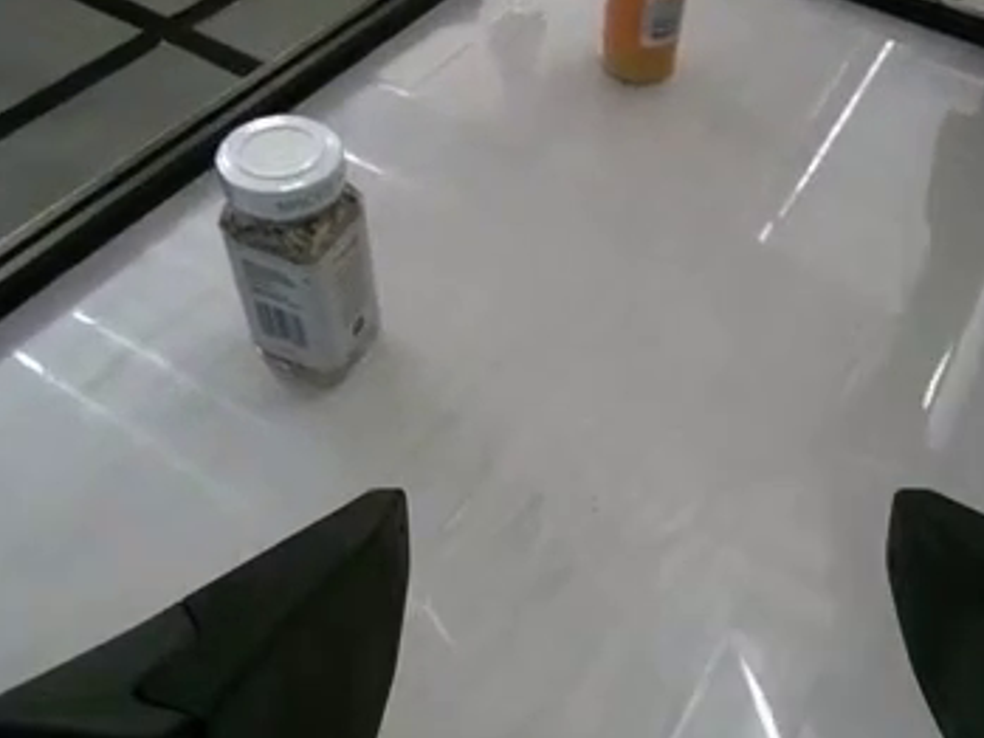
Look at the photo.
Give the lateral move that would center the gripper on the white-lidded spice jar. I'd say 11.4 centimetres left.
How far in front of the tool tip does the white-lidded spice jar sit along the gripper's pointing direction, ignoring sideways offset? Around 23.3 centimetres to go.
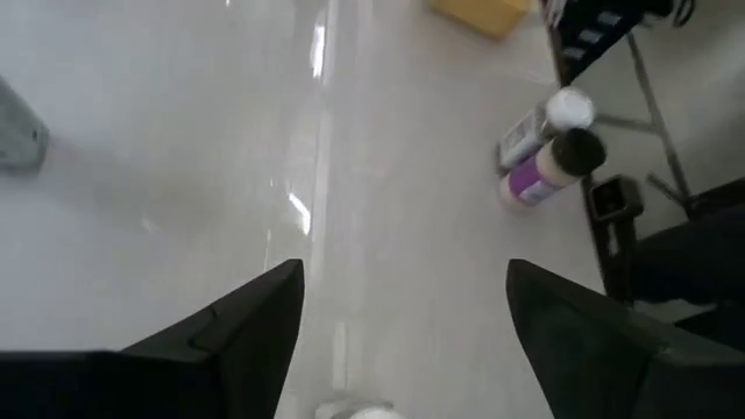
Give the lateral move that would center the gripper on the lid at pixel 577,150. I'd say 17.7 centimetres right.
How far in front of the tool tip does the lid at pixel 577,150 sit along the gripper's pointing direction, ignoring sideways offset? Around 25.1 centimetres to go.
